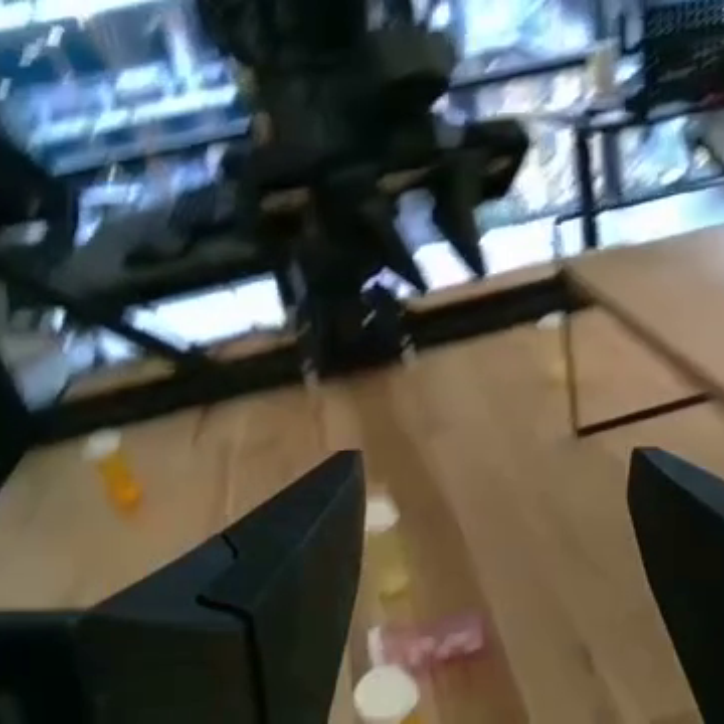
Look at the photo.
**Question:** What two moves in the plane perpendicular to the gripper's axis would put the TCP in line with the white cap at (385, 694)?
[A] left 4 cm, down 18 cm [B] right 4 cm, up 18 cm [C] right 4 cm, down 18 cm [D] left 4 cm, up 18 cm
**Answer:** A

**Question:** From the tips of the fingers, how far forward along the approach axis is the white cap at (385, 694)?
[A] 6 cm [B] 12 cm
**Answer:** B

